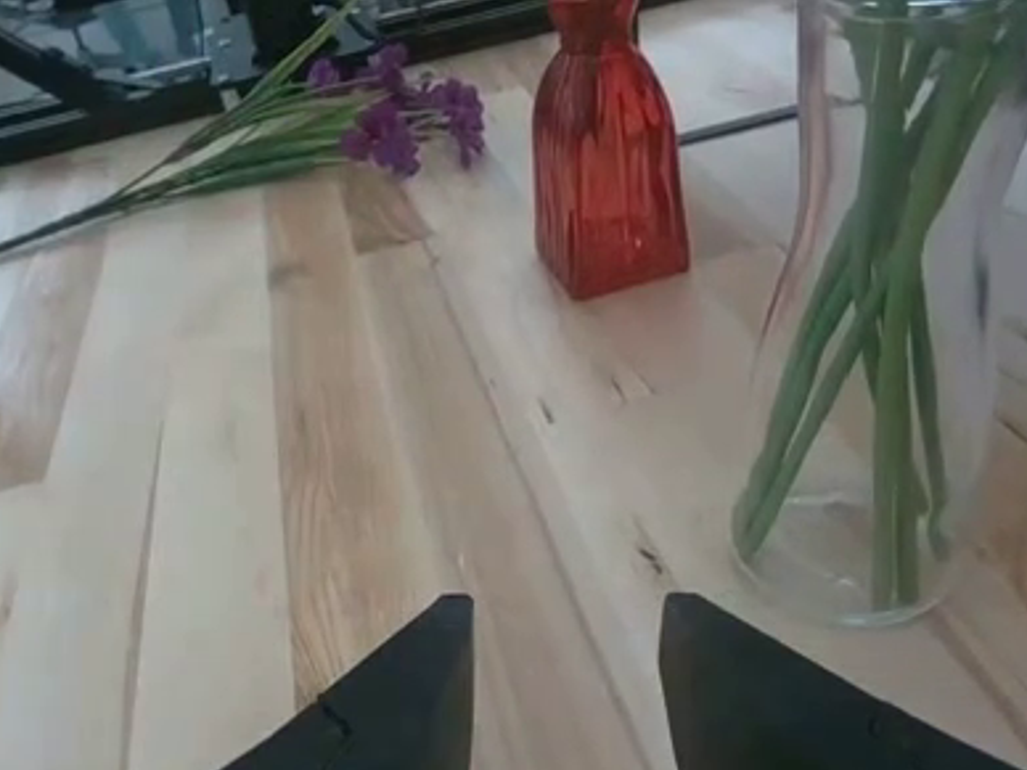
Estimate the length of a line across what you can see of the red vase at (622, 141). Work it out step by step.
Physical size ≈ 5.2 cm
Endpoints: (535, 152), (672, 136)
Apparent size = sqrt((672 - 535)^2 + (152 - 136)^2) = 138 px
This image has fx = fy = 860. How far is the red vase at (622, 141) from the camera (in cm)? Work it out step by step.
Depth = focal length * physical size / apparent size = 860 * 5.2 / 138 = 32.4 cm
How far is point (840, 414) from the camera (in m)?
0.196
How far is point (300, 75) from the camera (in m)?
0.597
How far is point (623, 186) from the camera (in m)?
0.327
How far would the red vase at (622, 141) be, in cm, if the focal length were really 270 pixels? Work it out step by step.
Depth = focal length * physical size / apparent size = 270 * 5.2 / 138 = 10.2 cm
